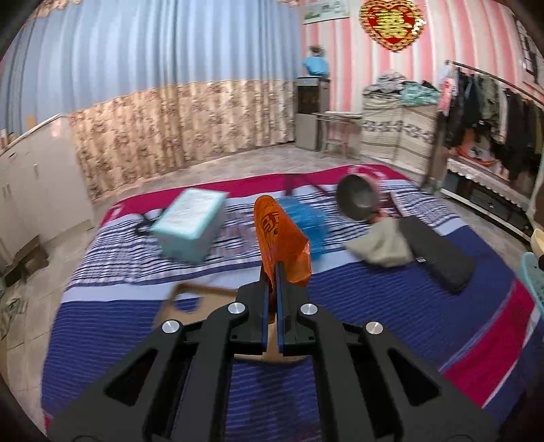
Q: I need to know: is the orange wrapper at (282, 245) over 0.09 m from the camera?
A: yes
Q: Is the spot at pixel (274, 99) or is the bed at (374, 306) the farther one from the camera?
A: the spot at pixel (274, 99)
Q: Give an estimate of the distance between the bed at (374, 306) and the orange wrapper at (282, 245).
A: 0.15 m
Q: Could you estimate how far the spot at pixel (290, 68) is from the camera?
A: 2.43 m
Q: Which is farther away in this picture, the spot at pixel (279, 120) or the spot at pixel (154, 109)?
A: the spot at pixel (279, 120)
